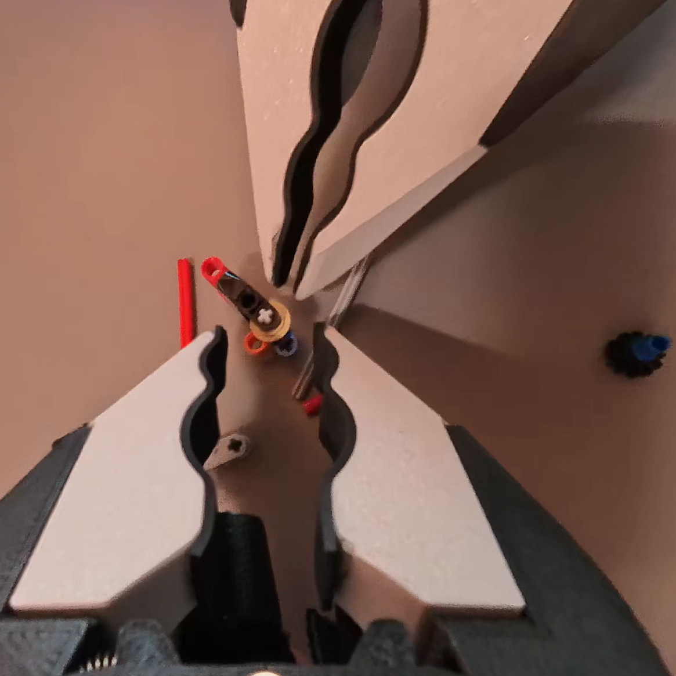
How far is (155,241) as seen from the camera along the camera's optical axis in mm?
175

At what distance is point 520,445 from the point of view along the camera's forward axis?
0.484 ft

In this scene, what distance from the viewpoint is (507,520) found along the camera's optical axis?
77 millimetres

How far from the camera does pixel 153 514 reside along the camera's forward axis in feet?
0.23

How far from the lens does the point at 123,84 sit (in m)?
0.20

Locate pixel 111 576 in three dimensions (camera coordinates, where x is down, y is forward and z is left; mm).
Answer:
(34, 59, 32)

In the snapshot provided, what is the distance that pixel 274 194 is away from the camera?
124 millimetres

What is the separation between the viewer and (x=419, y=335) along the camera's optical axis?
15.9 centimetres

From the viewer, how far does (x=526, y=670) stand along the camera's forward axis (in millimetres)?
56

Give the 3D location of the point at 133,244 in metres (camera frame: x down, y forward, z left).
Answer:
(-0.036, 0.176, 0.081)

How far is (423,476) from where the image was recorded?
84 mm
